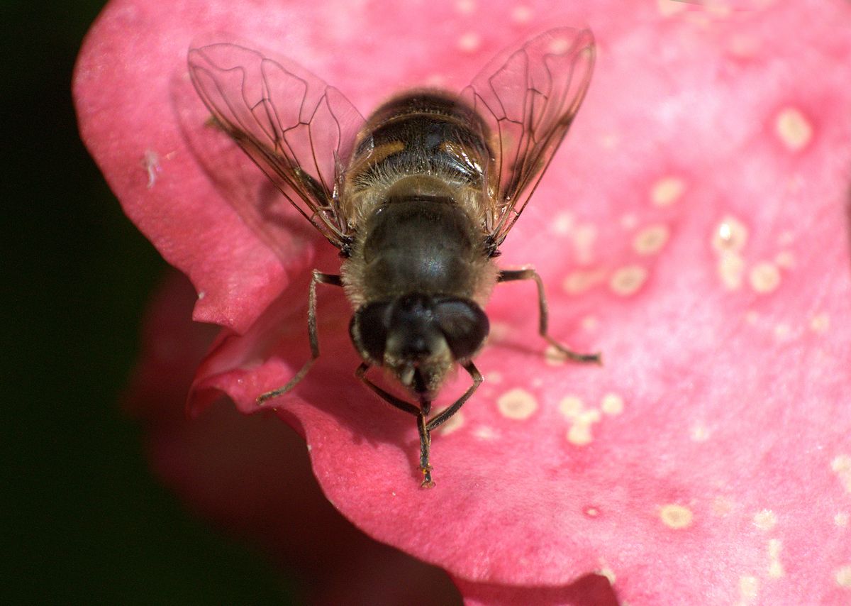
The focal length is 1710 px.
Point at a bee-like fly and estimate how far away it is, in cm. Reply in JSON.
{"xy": [407, 195], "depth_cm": 5.5}
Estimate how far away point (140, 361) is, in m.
0.07
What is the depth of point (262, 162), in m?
0.06
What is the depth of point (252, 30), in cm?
5.9
